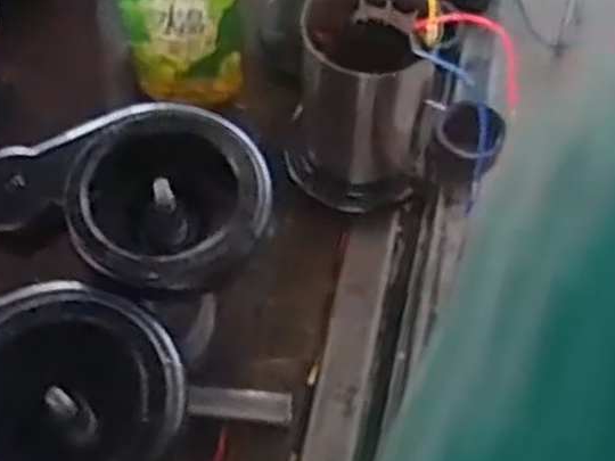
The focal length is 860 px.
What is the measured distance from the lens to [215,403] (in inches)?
23.12

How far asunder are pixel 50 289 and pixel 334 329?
0.245m

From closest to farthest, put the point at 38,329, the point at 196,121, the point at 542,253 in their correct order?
the point at 38,329 → the point at 196,121 → the point at 542,253

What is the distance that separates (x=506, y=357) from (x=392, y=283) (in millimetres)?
97

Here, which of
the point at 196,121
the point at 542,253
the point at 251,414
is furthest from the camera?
the point at 542,253

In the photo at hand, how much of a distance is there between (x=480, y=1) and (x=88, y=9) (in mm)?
347

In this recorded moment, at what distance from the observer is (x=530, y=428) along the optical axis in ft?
2.004

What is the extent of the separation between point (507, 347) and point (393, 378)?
3.39 inches

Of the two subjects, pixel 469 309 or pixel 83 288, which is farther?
pixel 469 309

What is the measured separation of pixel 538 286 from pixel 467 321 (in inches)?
2.35

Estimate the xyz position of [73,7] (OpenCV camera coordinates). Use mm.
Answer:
(-210, -200, 753)

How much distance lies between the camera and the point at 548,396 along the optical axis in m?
0.620

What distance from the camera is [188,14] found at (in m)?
0.632

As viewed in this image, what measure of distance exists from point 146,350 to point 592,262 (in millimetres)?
360

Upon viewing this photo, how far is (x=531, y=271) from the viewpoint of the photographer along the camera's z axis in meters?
0.647

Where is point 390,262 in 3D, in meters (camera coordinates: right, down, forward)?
(0.062, 0.024, 0.654)

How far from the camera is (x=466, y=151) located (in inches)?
25.83

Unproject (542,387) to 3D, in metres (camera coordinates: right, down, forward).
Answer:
(0.167, 0.111, 0.621)

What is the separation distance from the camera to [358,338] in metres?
0.634

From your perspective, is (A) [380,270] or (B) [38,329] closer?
(B) [38,329]

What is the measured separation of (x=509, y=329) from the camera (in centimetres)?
63.6

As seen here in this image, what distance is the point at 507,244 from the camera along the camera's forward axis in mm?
653

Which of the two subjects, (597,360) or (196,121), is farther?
(597,360)
